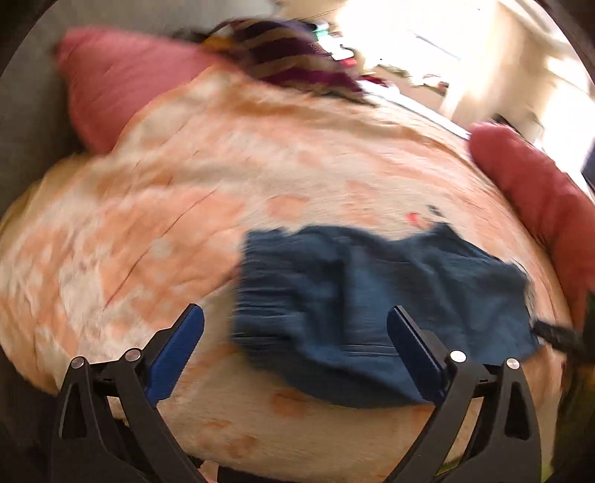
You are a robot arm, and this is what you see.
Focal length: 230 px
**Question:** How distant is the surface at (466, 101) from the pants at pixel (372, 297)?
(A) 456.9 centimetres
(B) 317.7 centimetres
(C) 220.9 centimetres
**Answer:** (B) 317.7 centimetres

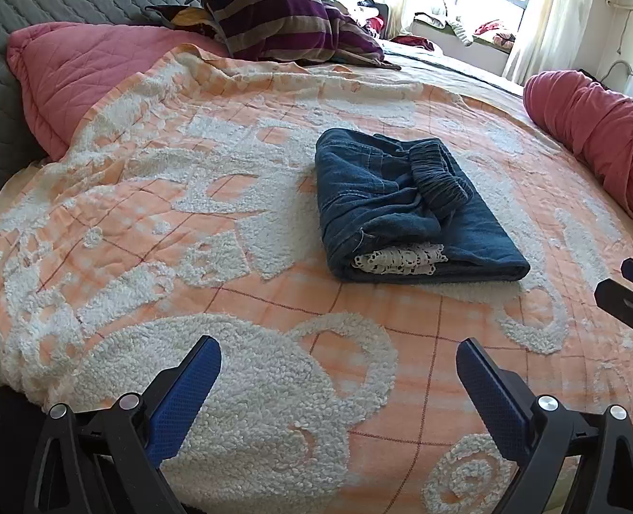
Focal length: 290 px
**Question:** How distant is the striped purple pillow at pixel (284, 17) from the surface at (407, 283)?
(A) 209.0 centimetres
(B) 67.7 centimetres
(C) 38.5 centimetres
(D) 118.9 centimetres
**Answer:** (B) 67.7 centimetres

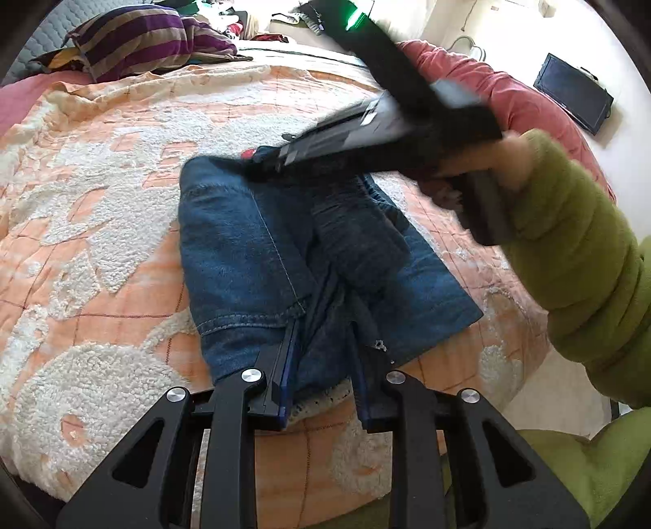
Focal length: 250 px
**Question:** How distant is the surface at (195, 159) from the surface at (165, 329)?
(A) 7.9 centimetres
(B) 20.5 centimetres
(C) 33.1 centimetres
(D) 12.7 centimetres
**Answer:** (D) 12.7 centimetres

